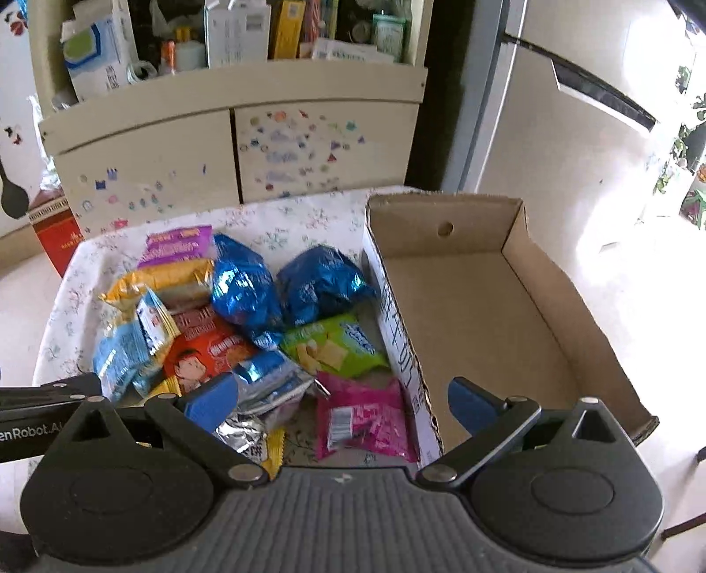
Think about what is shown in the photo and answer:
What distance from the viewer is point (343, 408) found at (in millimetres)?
208

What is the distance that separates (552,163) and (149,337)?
22.20 inches

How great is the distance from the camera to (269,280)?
0.838ft

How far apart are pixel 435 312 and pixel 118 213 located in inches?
17.25

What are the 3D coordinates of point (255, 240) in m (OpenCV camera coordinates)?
(-0.111, -0.074, 0.384)

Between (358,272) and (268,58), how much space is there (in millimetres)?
301

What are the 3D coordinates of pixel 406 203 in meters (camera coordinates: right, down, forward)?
(0.056, -0.089, 0.289)

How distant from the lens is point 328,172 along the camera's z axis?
44.3cm

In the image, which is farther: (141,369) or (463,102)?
(463,102)

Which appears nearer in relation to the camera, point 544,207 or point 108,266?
point 108,266

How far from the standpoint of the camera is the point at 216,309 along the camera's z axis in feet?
0.803

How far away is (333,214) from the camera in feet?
1.406

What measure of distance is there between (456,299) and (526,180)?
0.875 ft

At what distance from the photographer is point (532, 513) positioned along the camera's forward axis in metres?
0.040

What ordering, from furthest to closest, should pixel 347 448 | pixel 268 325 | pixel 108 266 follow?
1. pixel 108 266
2. pixel 268 325
3. pixel 347 448

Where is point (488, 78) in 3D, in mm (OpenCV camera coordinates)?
(197, -306, 342)

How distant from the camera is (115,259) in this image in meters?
0.354

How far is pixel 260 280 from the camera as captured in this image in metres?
0.246

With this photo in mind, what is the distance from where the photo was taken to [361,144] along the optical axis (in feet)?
1.386

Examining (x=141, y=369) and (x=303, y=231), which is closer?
(x=141, y=369)

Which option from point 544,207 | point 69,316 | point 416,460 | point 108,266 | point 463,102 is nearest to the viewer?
point 416,460

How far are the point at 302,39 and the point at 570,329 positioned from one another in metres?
0.466

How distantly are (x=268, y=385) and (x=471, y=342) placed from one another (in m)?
0.186
